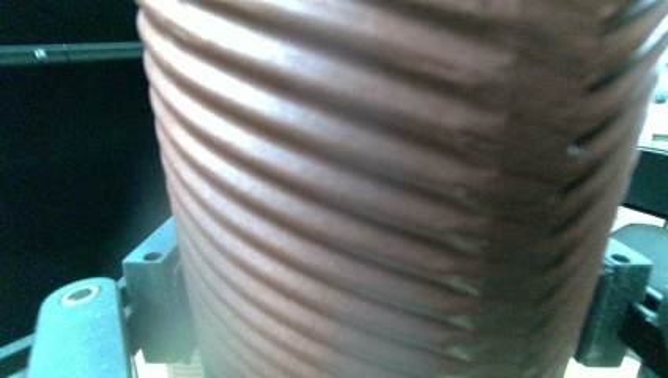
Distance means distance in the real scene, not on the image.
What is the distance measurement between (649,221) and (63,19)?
6.047ft

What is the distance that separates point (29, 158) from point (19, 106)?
0.128m

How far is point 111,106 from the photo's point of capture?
0.982 metres

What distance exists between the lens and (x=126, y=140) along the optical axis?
1.015 m

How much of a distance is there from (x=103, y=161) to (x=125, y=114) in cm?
15.4

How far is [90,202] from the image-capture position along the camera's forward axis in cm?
95.2

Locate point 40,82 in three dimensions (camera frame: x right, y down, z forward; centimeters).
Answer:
(-74.4, -27.3, 86.3)

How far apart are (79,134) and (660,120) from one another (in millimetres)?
1695

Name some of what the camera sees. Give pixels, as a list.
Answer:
- ribbed wall (394,189)

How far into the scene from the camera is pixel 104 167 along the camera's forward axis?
97.5 centimetres

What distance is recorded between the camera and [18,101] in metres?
0.836

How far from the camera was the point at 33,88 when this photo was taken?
856 millimetres

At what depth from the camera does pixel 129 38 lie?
1.024m

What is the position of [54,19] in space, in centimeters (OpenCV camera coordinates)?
(-72.5, -44.4, 88.5)

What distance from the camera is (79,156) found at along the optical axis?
92.8 cm
